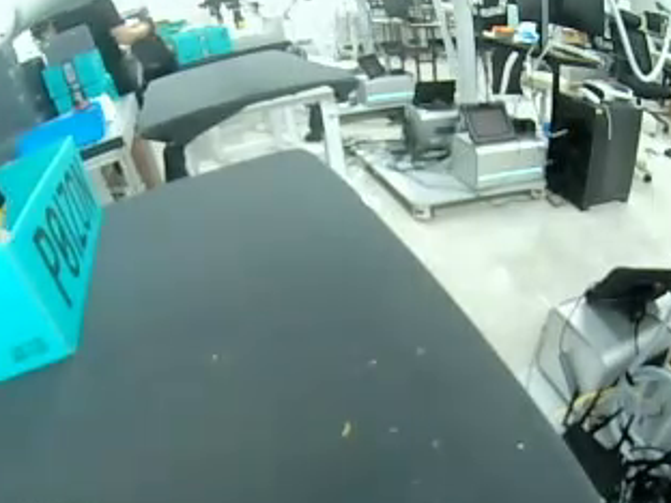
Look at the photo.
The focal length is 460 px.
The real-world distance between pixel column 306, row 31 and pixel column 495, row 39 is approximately 2.54 m.
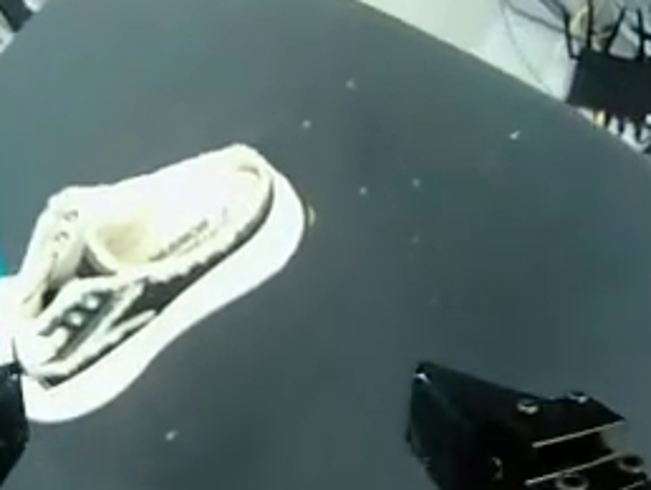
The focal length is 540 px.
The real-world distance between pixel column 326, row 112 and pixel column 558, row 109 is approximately 0.16 m.
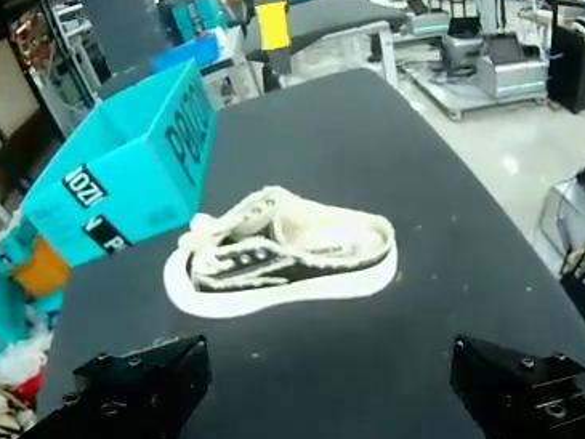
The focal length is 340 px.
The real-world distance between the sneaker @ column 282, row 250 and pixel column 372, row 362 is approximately 0.13 m.
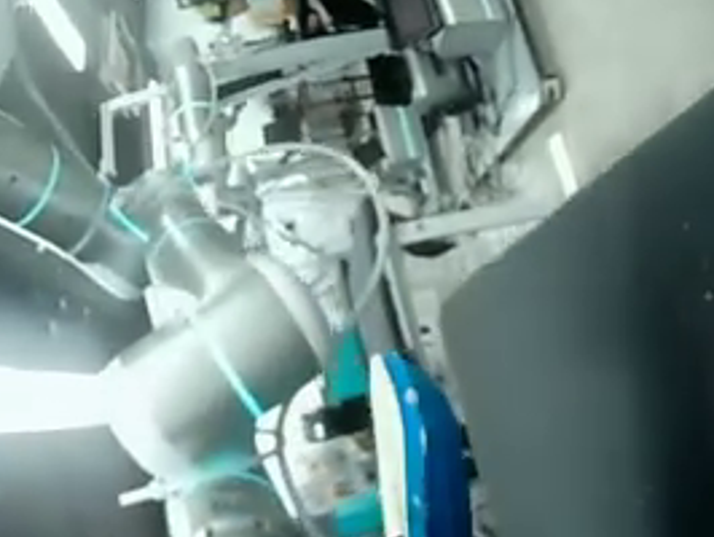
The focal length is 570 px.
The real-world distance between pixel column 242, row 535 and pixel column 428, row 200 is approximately 3.09 m.
